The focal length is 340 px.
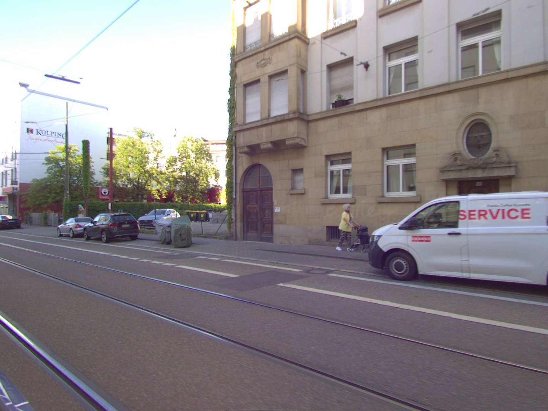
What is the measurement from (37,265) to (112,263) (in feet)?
6.74

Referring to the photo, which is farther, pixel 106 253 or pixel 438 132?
pixel 106 253

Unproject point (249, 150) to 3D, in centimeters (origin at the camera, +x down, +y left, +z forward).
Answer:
(-248, 116, 1597)

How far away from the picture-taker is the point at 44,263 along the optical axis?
10.3 m

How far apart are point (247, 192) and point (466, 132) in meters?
9.78

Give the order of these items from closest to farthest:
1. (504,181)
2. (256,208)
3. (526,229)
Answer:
(526,229) < (504,181) < (256,208)

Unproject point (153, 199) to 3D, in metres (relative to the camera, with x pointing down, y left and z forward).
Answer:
(-1.08, 20.58, 57.66)

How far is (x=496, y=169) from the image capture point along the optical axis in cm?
997

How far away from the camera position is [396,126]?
12079 mm

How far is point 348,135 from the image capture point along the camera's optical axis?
43.4 ft

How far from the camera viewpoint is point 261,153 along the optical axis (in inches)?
635

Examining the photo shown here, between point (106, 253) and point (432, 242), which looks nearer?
point (432, 242)

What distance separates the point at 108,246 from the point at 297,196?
9.62 m

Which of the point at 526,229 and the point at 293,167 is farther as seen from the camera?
the point at 293,167

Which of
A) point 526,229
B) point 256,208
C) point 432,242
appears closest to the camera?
point 526,229

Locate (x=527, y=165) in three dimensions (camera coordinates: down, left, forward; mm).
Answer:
(-1089, -7061, 9716)

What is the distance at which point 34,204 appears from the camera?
39.3 m

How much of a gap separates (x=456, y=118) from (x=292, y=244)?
7686 mm

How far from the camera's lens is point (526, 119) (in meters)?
9.73

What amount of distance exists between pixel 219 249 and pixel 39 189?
3640 cm

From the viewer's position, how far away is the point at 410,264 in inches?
310

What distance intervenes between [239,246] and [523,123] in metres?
10.6

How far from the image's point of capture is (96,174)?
50.4m
